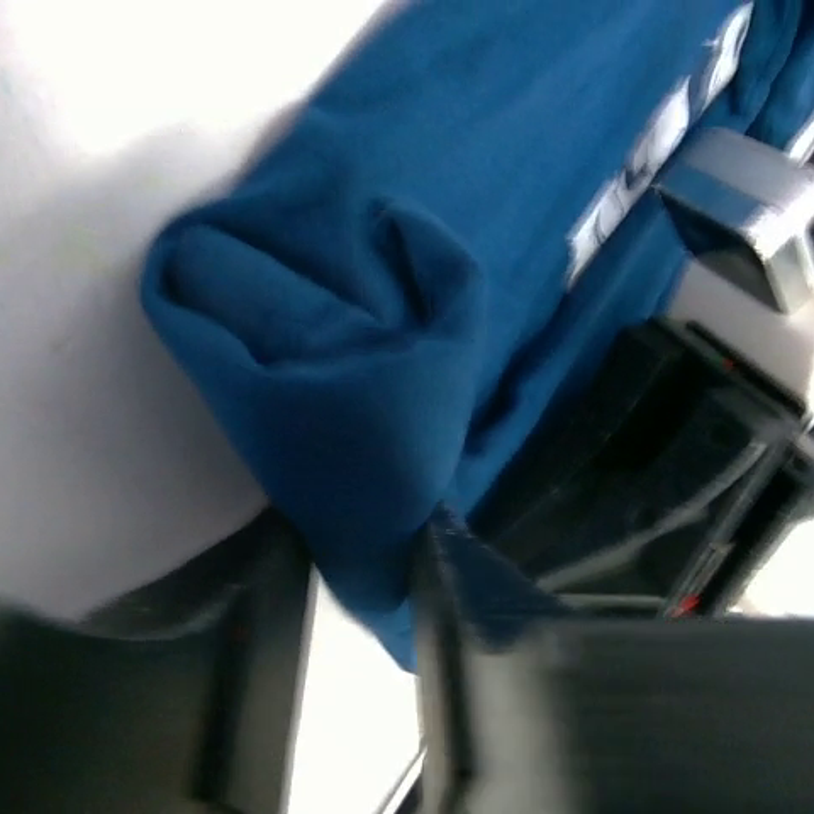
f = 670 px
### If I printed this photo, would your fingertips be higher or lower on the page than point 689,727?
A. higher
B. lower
A. higher

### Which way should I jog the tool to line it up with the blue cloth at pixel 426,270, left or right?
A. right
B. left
A. right

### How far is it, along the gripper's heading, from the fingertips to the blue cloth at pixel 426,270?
18mm

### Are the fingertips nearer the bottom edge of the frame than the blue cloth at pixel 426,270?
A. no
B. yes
B. yes

